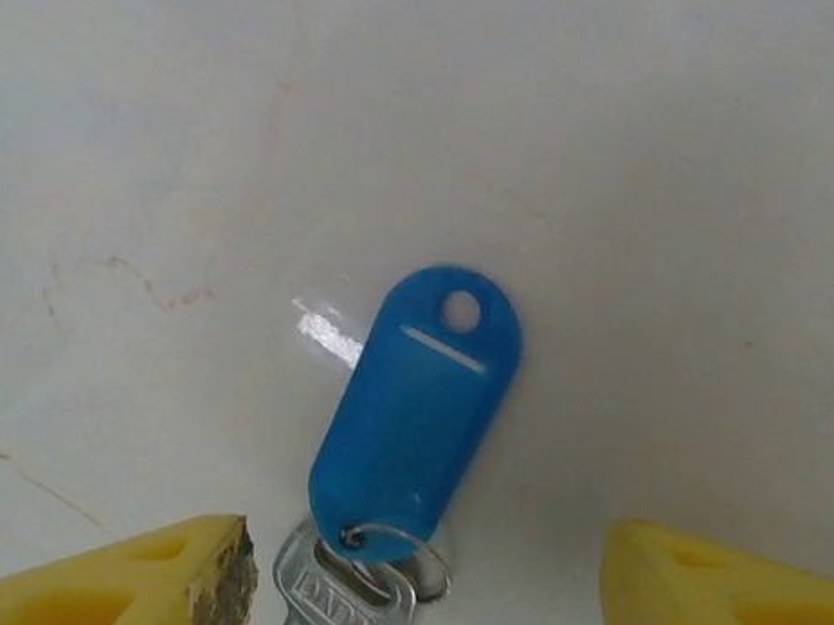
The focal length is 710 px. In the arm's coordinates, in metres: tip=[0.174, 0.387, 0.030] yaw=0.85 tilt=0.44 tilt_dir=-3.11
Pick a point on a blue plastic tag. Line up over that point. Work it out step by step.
Blue plastic tag: at (418, 407)
Spot straight below the gripper: (449, 518)
Gap right in the image ~ -0.004 m
Gap up in the image ~ 0.017 m
Image right, in the arm's axes = (cos(yaw), sin(yaw)) = (cos(0.85), sin(0.85)) = (0.660, 0.751)
Image up, in the arm's axes = (-sin(yaw), cos(yaw)) = (-0.751, 0.660)
Move = gap right * image right + gap up * image up = -0.004 * (0.660, 0.751) + 0.017 * (-0.751, 0.660) = (-0.015, 0.008) m
Goal = tip + move = (0.174, 0.387) + (-0.015, 0.008) = (0.159, 0.395) m
Length of the move = sqrt((-0.015)**2 + 0.008**2) = 0.017 m
Already lined up (within 0.02 m)? 0.017 < 0.02, so yes
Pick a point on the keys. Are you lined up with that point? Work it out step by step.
Keys: at (332, 615)
Spot straight below the gripper: (449, 518)
Gap right in the image ~ -0.021 m
Gap up in the image ~ -0.022 m
Image right, in the arm's axes = (cos(yaw), sin(yaw)) = (cos(0.85), sin(0.85)) = (0.660, 0.751)
Image up, in the arm's axes = (-sin(yaw), cos(yaw)) = (-0.751, 0.660)
Move = gap right * image right + gap up * image up = -0.021 * (0.660, 0.751) + (-0.022) * (-0.751, 0.660) = (0.003, -0.030) m
Goal = tip + move = (0.174, 0.387) + (0.003, -0.030) = (0.177, 0.357) m
Length of the move = sqrt(0.003**2 + (-0.030)**2) = 0.030 m
Lined up (within 0.02 m)? 0.030 >= 0.02, so no
